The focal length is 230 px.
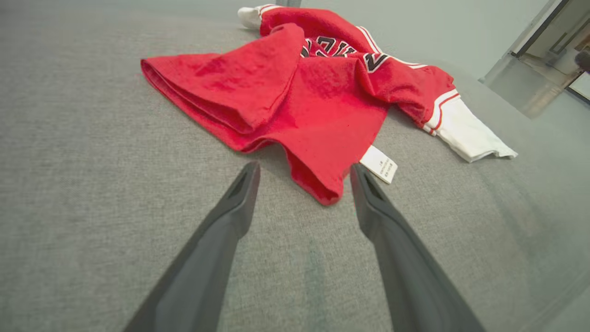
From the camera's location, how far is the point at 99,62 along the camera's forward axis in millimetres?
196

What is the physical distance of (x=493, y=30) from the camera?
859 millimetres

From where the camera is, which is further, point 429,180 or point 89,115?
point 429,180

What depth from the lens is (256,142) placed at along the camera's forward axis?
15.7 cm

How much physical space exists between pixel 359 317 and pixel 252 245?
7.4 centimetres

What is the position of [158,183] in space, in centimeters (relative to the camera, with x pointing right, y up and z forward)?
(-8.5, -1.5, 13.9)

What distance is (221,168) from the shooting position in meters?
0.157

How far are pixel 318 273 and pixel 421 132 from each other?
8.03 inches

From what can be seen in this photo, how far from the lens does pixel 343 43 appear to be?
1.017 feet

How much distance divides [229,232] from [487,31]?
4.070 feet

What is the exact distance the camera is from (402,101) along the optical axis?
9.35 inches

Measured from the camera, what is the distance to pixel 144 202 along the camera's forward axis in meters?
0.130

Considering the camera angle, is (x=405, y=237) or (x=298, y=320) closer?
(x=405, y=237)

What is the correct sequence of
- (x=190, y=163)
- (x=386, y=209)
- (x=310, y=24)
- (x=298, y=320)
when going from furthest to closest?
(x=310, y=24), (x=190, y=163), (x=298, y=320), (x=386, y=209)

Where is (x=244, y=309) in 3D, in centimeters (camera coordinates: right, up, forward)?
(-2.5, -7.8, 11.4)

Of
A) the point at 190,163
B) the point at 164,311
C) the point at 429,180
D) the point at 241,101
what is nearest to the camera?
the point at 164,311

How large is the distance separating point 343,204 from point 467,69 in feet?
3.924

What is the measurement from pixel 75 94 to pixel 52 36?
0.368ft

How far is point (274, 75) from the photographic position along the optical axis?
0.194m

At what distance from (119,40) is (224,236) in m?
0.269

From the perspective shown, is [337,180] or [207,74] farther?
[207,74]

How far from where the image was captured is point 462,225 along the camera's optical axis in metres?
0.189

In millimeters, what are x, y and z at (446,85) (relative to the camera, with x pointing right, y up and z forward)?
(236, 113, 341)
